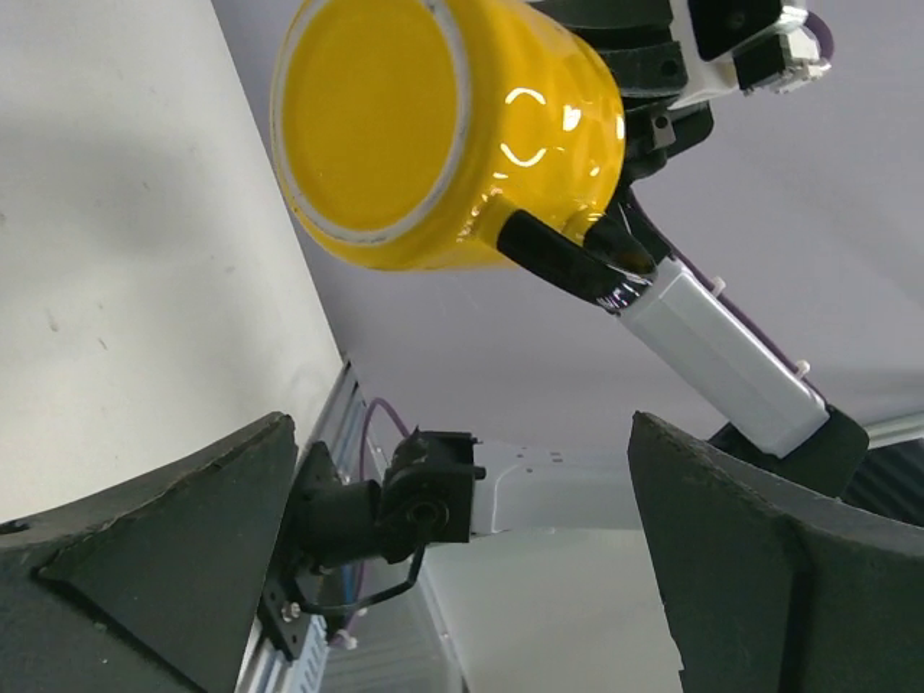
Give me the fingertip distance to the yellow mug. Answer in a sentence.

Measured from the fingertips, the yellow mug is 0.072 m away.

